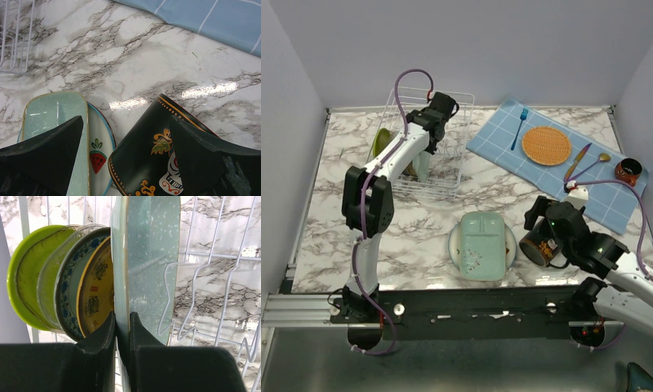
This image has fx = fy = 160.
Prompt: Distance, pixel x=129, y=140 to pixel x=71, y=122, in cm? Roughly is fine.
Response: 8

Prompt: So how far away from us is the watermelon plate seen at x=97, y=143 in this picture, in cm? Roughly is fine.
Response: 27

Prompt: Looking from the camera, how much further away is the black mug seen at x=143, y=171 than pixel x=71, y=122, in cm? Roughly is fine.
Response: 4

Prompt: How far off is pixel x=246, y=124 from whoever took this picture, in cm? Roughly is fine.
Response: 23

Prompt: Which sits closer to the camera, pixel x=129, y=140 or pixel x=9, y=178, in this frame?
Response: pixel x=9, y=178

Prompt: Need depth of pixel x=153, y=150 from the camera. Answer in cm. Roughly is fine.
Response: 16

